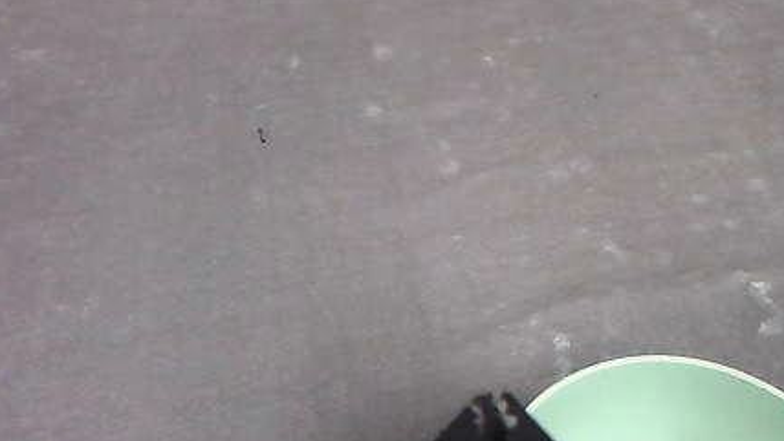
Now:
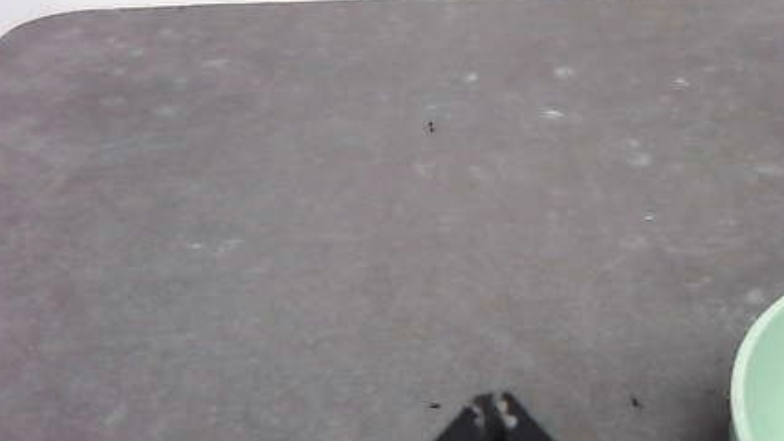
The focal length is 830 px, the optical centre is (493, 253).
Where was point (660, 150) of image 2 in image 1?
[467, 154]
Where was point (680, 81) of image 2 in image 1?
[487, 59]
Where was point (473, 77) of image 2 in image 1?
[296, 63]
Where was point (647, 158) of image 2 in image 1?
[456, 164]
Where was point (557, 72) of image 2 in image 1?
[376, 51]
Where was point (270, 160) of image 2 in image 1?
[112, 192]
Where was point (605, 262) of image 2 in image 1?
[419, 293]
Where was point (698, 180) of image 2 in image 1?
[498, 189]
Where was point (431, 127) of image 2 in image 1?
[261, 136]
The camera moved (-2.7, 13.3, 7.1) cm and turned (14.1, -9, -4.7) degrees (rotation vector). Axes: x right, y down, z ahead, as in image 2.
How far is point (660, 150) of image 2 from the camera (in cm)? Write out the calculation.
Same point in image 1: (467, 154)
Lens distortion: small
Without the rotation = (467, 154) rotated by (-14.1, 9, 4.7) degrees = (598, 363)
Disparity in y = 363 - 150 = 213 px
Pixels from centre = 363 - 253 = 110 px
Depth = (focal length * move down - pixels from centre * move ahead) / disparity = (830 * 13.3 - 110 * 7.1) / 213 = (11039 - 781) / 213 = 10258 / 213 = 48.2 cm
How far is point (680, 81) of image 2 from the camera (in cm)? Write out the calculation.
Same point in image 1: (487, 59)
Lens distortion: small
Without the rotation = (487, 59) rotated by (-14.1, 9, 4.7) degrees = (625, 271)
Disparity in y = 271 - 81 = 190 px
Pixels from centre = 271 - 253 = 18 px
Depth = (focal length * move down - pixels from centre * move ahead) / disparity = (830 * 13.3 - 18 * 7.1) / 190 = (11039 - 127.8) / 190 = 10911.2 / 190 = 57.4 cm
